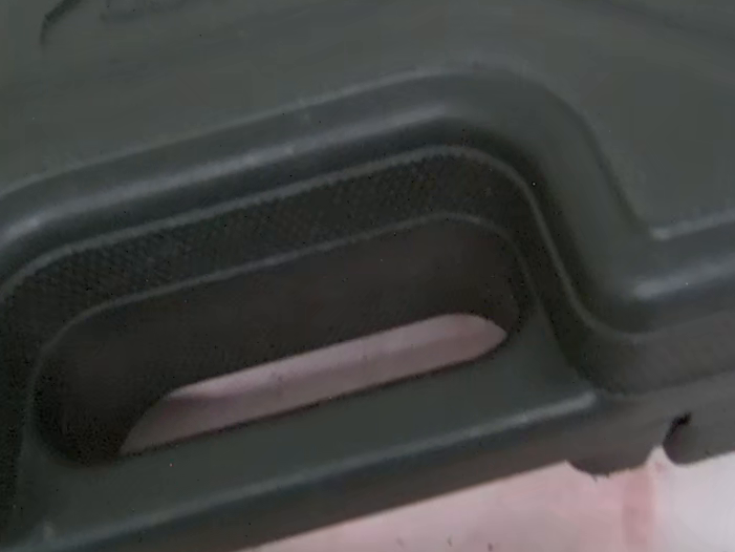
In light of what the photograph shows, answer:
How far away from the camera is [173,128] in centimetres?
12.0

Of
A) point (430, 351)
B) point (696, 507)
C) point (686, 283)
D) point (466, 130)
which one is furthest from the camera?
point (430, 351)

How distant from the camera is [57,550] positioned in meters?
0.109

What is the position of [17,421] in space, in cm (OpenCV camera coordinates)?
(-5.6, 2.2, 11.7)

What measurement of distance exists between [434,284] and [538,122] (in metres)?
0.045

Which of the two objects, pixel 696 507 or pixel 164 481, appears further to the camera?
pixel 696 507

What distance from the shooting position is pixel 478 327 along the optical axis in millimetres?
162

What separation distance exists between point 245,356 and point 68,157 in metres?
0.053

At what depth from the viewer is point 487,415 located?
0.348 feet

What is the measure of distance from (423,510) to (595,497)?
34 millimetres

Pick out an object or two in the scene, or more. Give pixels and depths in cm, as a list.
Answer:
- black case (276, 161): 11.6 cm

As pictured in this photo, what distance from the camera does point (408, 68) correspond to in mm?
117

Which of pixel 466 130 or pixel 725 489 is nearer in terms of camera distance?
pixel 466 130

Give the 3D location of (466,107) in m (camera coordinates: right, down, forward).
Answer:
(0.016, -0.025, 0.113)

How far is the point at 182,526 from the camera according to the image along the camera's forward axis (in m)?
0.109

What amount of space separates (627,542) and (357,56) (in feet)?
0.322

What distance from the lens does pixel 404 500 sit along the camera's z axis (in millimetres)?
115

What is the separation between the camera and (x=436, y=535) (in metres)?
0.140
